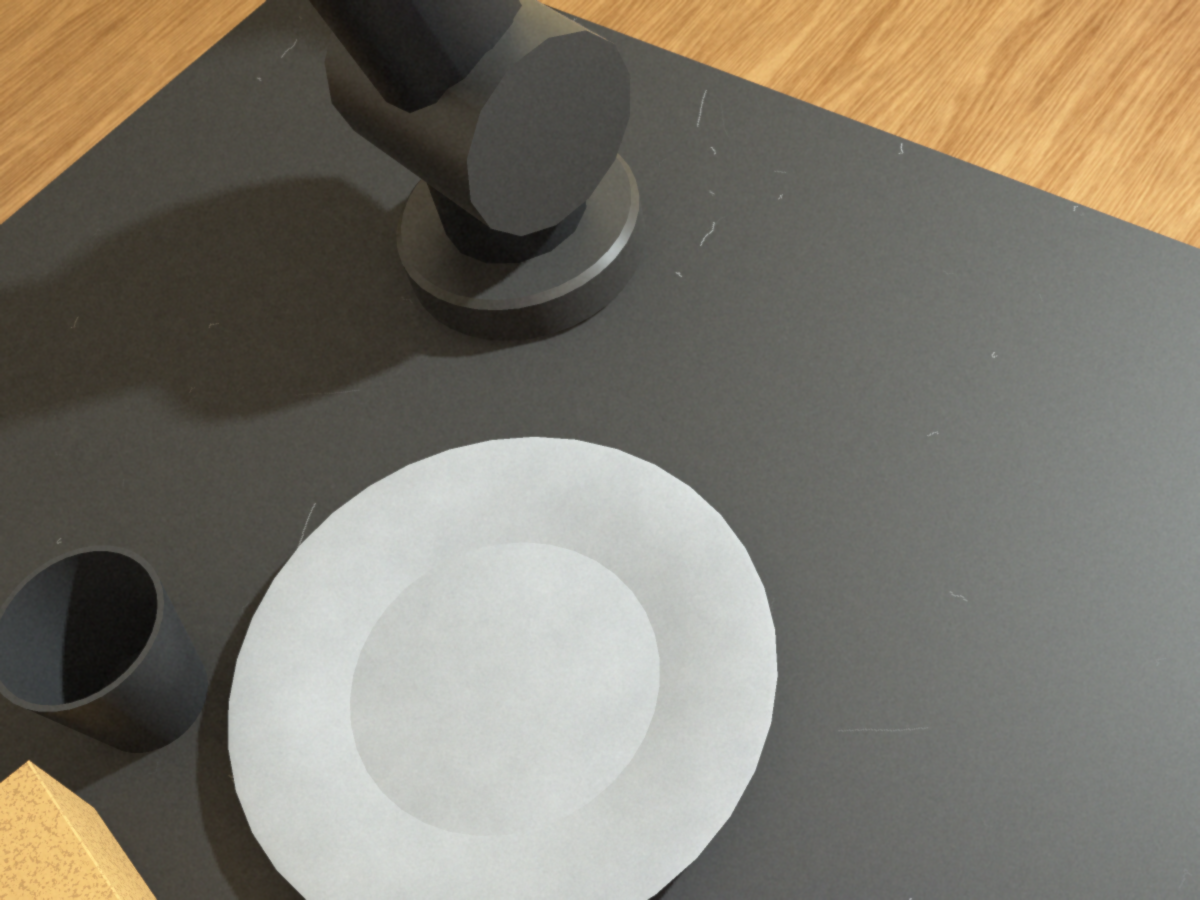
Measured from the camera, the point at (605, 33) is 91.3 centimetres away.
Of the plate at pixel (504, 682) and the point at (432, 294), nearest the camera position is the plate at pixel (504, 682).
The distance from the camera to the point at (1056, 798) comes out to 57.9 centimetres.
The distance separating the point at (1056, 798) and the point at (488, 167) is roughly 38.8 centimetres.
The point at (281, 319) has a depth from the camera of 81.4 centimetres.
